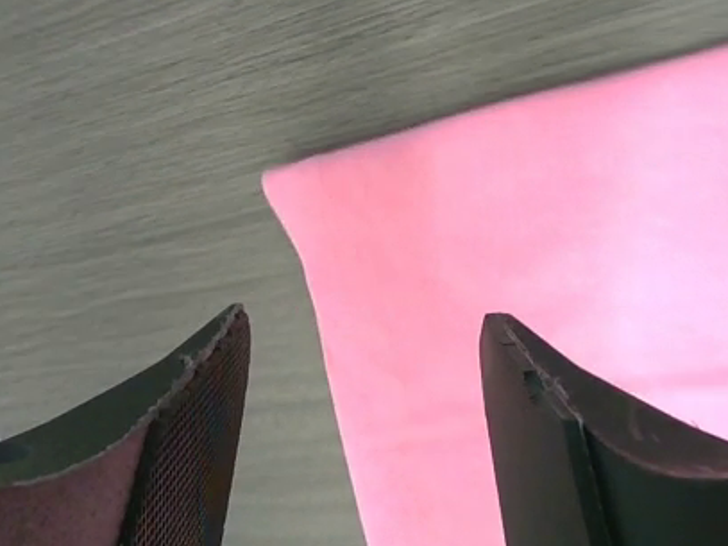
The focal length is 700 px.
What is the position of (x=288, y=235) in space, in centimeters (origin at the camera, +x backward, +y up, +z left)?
(-27.7, 1.5, 2.9)

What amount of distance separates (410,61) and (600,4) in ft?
0.214

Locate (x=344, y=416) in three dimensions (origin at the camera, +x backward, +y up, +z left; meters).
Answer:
(-0.287, -0.058, 0.008)

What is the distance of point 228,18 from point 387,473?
0.189m

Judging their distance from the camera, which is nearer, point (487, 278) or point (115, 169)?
point (487, 278)

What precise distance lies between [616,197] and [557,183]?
0.020 m

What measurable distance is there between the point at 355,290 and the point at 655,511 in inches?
8.35

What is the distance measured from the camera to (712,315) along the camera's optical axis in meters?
0.225

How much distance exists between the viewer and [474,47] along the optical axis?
233mm

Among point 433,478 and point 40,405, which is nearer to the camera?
point 433,478

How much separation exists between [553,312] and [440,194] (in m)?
0.057

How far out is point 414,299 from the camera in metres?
0.263

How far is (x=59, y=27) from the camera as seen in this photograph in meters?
0.294

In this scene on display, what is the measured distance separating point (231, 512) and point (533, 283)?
0.577ft

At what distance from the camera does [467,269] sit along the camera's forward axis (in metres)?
0.252

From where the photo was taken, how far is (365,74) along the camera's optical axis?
0.249 meters

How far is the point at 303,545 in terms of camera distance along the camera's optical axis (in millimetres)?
312

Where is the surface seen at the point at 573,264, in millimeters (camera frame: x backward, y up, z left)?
(-238, 3, -71)

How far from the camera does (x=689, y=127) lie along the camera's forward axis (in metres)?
0.214

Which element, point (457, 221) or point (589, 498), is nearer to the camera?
point (589, 498)

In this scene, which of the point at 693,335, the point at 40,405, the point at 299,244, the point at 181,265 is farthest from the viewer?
the point at 40,405

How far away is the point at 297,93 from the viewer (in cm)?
26.1

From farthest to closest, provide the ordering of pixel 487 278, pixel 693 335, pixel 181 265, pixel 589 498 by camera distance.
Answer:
pixel 181 265, pixel 487 278, pixel 693 335, pixel 589 498
